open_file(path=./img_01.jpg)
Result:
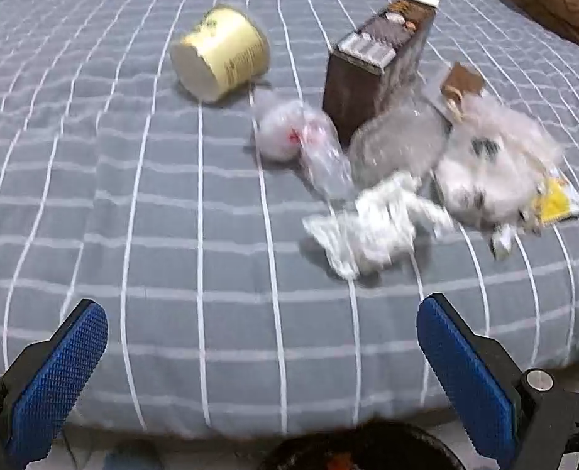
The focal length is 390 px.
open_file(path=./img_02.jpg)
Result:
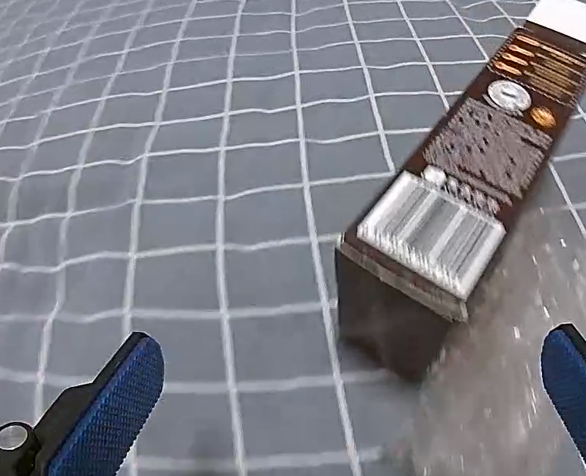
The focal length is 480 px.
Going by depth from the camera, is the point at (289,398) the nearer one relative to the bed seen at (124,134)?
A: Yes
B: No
A: Yes
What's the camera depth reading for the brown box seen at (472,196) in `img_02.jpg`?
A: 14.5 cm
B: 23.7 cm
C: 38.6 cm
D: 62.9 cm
A: 14.5 cm
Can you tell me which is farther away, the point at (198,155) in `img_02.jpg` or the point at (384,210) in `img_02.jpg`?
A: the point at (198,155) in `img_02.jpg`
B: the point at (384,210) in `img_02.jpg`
A: the point at (198,155) in `img_02.jpg`
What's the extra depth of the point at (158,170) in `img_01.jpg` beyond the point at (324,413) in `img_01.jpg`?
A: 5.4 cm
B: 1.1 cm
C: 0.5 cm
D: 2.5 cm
A: 5.4 cm
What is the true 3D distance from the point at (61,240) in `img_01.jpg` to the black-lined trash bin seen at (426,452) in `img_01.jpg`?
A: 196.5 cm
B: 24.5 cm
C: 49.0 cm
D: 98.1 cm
C: 49.0 cm
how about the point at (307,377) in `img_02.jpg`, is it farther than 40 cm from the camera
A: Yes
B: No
B: No
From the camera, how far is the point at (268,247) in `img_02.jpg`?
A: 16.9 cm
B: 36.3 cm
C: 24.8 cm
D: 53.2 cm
C: 24.8 cm
